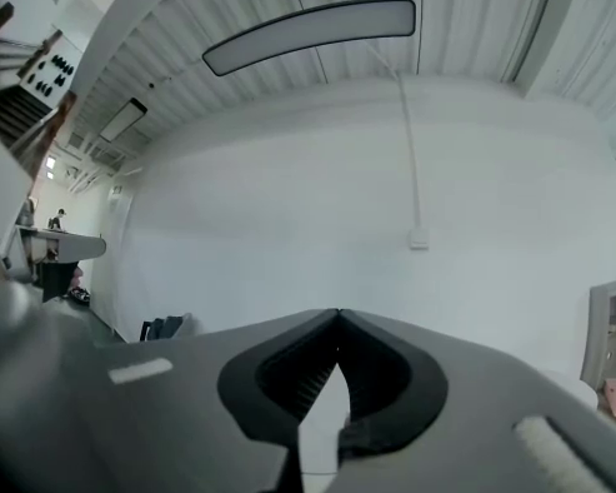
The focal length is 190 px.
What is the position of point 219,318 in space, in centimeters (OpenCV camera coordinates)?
(-54.0, 44.0, 111.0)

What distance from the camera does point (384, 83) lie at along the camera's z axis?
3.080 ft

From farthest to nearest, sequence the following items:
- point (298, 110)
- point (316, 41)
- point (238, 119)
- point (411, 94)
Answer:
point (238, 119)
point (298, 110)
point (411, 94)
point (316, 41)

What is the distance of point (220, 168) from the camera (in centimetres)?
131.8

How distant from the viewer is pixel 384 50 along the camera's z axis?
0.749m

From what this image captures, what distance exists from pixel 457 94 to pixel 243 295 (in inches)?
73.17

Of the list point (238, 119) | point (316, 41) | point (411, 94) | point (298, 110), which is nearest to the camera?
point (316, 41)

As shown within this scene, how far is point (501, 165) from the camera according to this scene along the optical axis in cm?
62.0

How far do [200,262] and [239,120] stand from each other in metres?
1.166

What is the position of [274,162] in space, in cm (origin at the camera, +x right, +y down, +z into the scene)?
(-22.9, -53.3, 113.3)

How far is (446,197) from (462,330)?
0.635 meters

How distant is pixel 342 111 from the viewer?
101.4cm

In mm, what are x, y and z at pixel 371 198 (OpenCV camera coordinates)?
(315, -237, 873)

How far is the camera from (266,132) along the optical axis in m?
1.216

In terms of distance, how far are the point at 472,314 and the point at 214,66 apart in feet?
6.162

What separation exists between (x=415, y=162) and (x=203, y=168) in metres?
1.574

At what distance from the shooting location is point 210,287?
3.824ft

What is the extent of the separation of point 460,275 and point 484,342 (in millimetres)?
338

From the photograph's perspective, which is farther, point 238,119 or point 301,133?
point 238,119

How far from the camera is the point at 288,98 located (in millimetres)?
1219

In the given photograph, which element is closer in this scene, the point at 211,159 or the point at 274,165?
the point at 274,165

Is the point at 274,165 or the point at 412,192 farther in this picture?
the point at 274,165

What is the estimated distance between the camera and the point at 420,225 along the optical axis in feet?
2.526
